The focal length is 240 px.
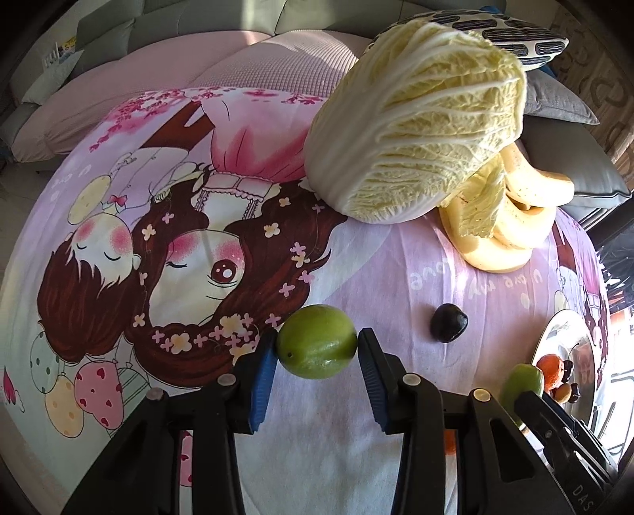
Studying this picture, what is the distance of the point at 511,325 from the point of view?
0.182 meters

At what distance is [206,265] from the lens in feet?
0.565

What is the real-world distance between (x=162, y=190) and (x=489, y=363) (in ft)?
1.112

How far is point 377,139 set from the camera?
10.9 centimetres

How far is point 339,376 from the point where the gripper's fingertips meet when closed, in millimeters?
48

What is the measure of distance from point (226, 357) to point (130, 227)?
144 mm

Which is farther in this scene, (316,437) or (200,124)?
(200,124)

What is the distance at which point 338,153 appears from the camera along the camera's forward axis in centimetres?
13.2

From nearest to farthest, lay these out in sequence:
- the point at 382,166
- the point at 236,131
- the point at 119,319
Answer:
the point at 382,166
the point at 119,319
the point at 236,131

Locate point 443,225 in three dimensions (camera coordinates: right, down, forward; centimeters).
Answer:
(11.3, -4.1, 19.0)

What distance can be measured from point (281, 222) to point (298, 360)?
0.392 ft

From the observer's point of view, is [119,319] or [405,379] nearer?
[405,379]

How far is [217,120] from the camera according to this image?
0.774 ft

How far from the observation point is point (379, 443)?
139 millimetres

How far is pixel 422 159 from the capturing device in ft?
0.348

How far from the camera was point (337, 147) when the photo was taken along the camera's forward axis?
0.130 metres

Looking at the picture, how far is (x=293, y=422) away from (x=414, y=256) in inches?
6.26

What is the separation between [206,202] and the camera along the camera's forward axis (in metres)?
0.187

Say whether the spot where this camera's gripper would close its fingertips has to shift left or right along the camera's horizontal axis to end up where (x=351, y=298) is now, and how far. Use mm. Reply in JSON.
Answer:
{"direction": "right", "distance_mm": 26}

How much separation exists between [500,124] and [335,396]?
19.0 cm

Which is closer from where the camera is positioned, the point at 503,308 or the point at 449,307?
the point at 449,307

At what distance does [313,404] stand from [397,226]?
160mm

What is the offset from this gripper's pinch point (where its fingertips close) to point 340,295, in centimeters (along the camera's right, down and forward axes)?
(1.8, -1.8, 4.6)

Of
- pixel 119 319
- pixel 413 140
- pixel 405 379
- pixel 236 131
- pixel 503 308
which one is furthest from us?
pixel 236 131

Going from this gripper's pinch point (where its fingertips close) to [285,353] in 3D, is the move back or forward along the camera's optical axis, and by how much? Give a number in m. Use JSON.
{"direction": "back", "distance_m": 0.024}

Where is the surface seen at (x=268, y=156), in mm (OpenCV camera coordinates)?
(-47, -116, 221)

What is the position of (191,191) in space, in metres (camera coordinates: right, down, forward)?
(-0.111, -0.072, 0.187)
